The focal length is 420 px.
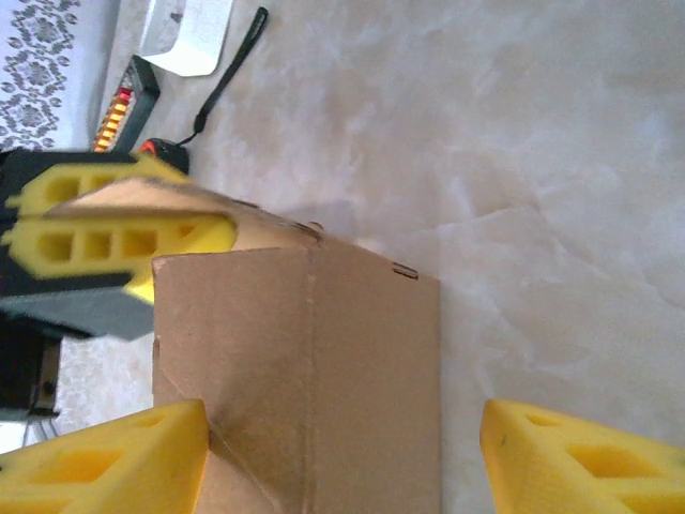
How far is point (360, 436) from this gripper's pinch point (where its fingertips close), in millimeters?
15

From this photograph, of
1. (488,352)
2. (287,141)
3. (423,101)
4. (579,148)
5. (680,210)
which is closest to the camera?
(680,210)

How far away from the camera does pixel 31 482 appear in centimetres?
6.0

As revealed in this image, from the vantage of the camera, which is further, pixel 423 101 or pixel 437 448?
pixel 423 101

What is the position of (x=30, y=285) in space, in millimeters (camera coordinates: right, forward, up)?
(-89, 118, -7)

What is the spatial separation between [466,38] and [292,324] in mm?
208

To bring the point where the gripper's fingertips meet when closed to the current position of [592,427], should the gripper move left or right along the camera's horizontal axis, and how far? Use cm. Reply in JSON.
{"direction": "right", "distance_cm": 4.4}

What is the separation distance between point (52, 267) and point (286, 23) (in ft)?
0.938

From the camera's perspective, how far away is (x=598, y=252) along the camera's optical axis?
17.8cm

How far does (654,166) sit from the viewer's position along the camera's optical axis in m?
0.167

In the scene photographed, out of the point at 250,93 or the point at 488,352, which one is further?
the point at 250,93

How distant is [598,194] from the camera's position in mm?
179

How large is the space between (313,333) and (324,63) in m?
0.262

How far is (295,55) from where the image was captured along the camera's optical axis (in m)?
0.320

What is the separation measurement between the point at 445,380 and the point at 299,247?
15.9 cm

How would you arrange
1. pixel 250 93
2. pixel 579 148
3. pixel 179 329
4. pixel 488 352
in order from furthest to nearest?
1. pixel 250 93
2. pixel 488 352
3. pixel 579 148
4. pixel 179 329

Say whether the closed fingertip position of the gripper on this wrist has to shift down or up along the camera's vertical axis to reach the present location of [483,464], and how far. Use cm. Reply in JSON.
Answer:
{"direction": "down", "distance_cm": 6.3}

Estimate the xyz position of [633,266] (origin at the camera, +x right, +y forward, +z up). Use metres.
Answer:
(0.118, 0.169, -0.002)

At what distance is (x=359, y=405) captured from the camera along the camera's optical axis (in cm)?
10.6

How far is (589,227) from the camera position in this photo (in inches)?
7.12

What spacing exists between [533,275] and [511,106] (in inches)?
3.32

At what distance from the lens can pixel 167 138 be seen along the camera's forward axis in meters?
0.451

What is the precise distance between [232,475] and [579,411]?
0.154 m

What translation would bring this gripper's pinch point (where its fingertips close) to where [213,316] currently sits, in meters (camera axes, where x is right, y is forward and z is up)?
(-0.030, 0.004, 0.023)

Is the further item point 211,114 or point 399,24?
point 211,114

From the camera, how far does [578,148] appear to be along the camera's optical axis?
0.609 feet

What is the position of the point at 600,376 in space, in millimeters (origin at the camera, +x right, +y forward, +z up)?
(107, 173, -48)
